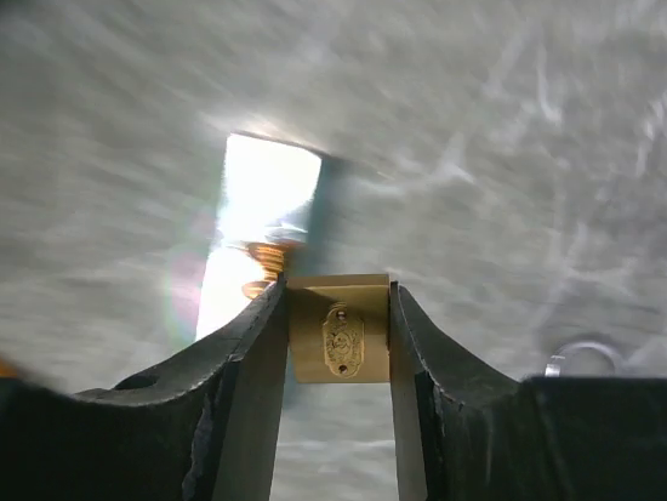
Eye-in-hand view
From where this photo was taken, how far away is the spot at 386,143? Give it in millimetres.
303

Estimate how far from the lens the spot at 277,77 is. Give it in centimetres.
31.0

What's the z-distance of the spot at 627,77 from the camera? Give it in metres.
0.270

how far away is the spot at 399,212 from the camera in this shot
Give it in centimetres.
30.8

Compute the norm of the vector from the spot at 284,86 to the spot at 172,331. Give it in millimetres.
190

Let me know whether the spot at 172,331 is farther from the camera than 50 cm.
No

